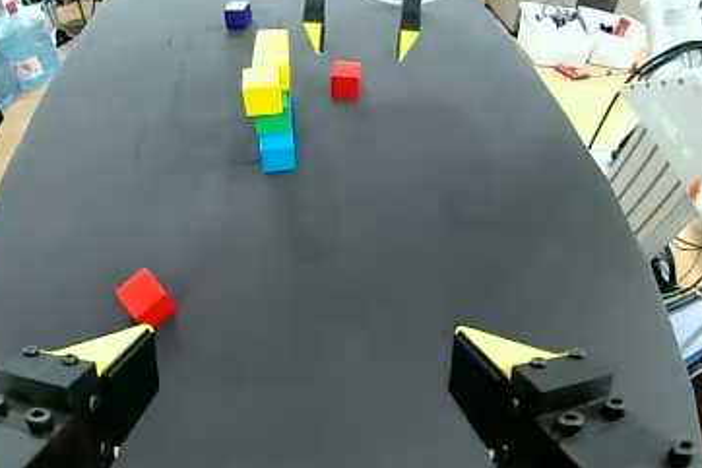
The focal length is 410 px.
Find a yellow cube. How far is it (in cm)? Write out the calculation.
Location: (258, 82)
Opposite edges: (262, 66), (262, 115)
Apparent span = 115 - 66 = 49 px
Physical span: about 4.2 cm
Depth = focal length * physical span / apparent span = 410 * 4.2 / 49 = 35.1 cm
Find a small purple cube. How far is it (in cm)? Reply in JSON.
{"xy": [237, 18], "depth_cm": 54.3}
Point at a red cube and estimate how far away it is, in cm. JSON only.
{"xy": [142, 292], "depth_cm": 27.8}
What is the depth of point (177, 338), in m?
0.281
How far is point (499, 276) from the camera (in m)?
0.300
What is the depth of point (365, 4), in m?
0.593
